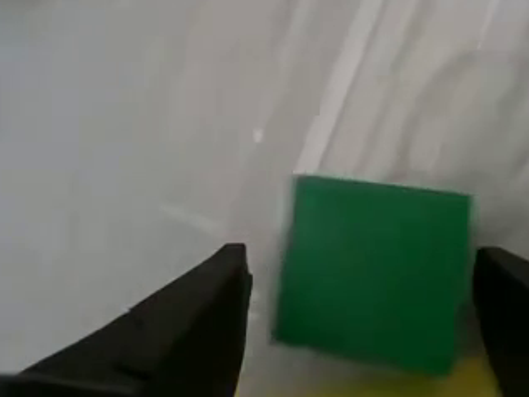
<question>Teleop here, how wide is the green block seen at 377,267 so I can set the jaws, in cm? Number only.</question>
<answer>3.0</answer>
